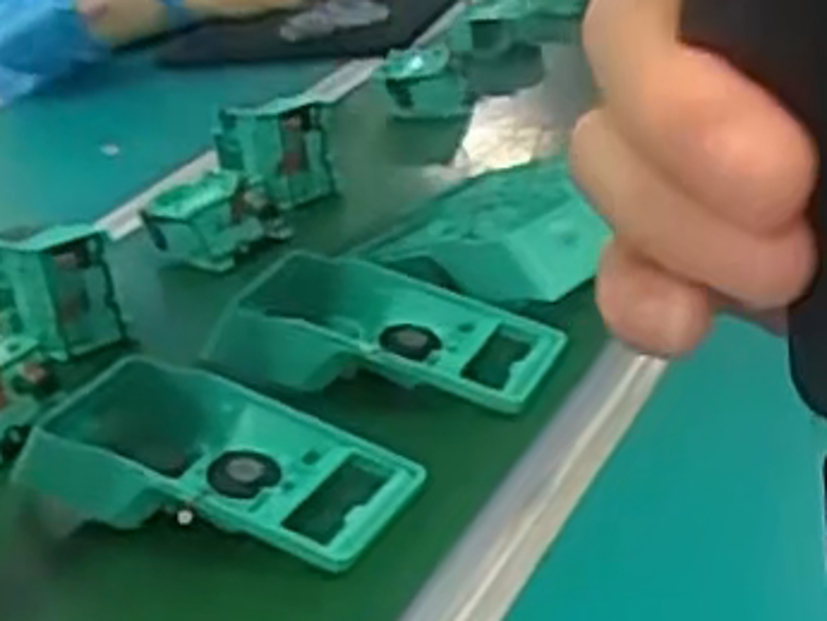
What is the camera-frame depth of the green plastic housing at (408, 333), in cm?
83.3
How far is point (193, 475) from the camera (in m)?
0.698
